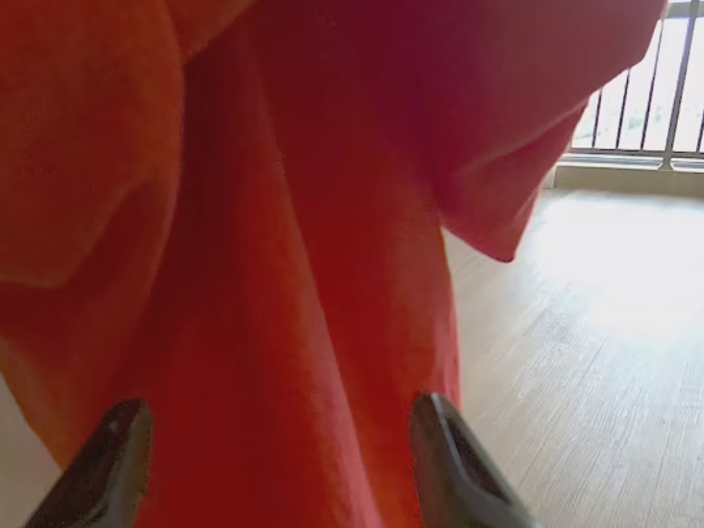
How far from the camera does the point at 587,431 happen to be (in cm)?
117.9

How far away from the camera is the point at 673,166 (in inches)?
128.15

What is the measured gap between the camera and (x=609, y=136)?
3530 millimetres

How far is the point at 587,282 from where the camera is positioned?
1.958 meters

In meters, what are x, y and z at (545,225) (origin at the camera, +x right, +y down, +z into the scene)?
(0.735, -0.140, 2.628)

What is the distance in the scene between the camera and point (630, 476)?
3.469ft

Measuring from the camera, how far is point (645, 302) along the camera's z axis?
1807 mm

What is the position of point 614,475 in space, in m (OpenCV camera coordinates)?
(0.411, 0.335, 1.056)

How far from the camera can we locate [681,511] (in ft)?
3.208

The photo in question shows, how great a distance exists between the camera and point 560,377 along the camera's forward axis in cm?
138.2

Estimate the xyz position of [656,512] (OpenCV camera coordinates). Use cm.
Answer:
(43.8, 36.2, 97.0)

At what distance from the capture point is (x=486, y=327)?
1.630 metres
